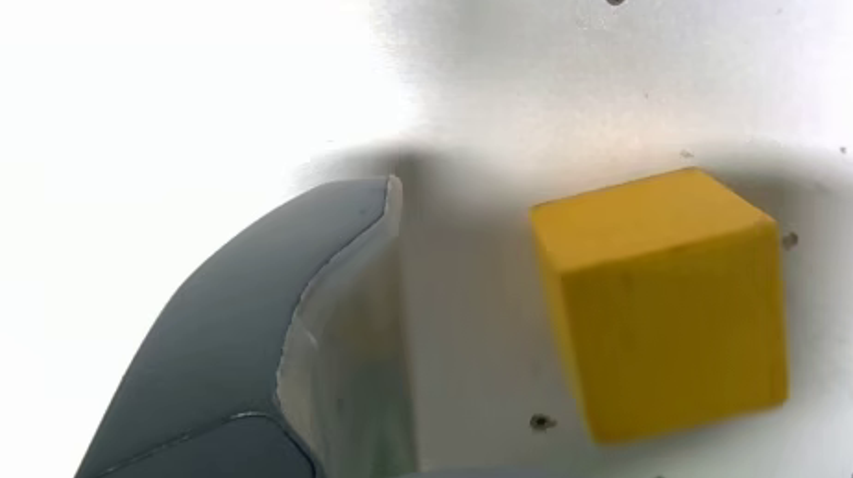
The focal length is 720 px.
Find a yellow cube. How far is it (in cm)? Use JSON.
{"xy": [661, 303], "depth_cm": 13.2}
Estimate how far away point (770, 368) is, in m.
0.137
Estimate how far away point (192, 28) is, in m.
0.155
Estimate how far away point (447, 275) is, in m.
0.175
